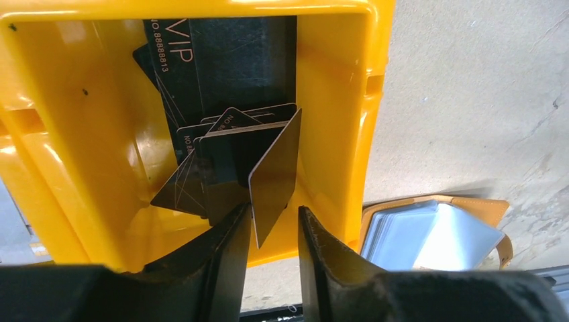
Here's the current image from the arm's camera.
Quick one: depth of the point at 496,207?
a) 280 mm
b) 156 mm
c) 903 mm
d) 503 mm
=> a
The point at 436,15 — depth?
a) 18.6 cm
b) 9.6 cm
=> a
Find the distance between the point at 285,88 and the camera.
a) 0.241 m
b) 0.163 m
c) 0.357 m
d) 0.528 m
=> b
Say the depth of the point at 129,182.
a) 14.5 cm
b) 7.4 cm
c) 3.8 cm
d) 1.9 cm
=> a
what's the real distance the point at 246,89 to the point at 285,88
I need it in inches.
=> 0.9 in
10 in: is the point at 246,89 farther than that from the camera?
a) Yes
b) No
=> b
